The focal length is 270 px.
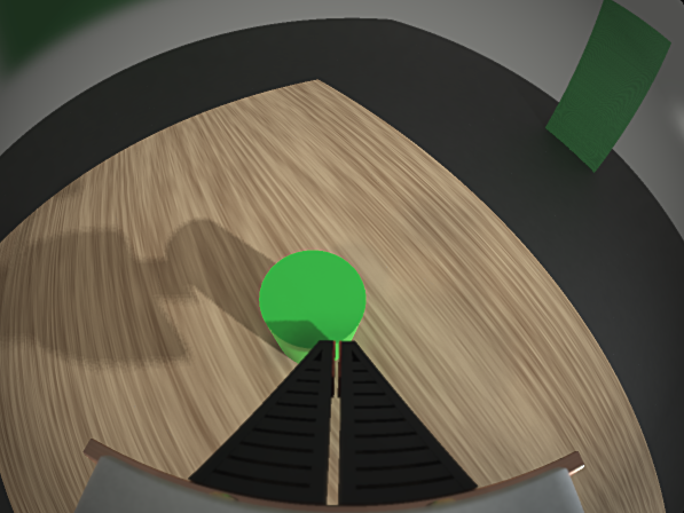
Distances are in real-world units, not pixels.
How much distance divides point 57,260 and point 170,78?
2.708m

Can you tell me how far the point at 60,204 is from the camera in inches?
7.06

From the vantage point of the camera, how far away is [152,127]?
1294mm

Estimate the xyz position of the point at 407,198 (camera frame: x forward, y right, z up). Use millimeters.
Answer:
(205, 52, 45)

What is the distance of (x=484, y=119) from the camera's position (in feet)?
5.258

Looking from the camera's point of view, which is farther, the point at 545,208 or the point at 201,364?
the point at 545,208

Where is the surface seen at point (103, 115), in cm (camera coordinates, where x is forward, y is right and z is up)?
(147.1, -208.4, 126.0)

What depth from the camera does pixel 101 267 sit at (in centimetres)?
15.0

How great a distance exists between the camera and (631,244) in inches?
45.40

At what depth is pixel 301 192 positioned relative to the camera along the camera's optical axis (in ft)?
0.654

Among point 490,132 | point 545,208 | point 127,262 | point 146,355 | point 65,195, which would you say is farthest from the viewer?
point 490,132

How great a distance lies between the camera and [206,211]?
18.4 cm

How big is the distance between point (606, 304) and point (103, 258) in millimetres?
1704

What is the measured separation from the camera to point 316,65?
185.3cm

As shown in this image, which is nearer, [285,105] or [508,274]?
[508,274]

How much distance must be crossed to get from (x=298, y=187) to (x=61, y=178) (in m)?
2.093

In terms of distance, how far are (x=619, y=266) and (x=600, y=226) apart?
299 millimetres
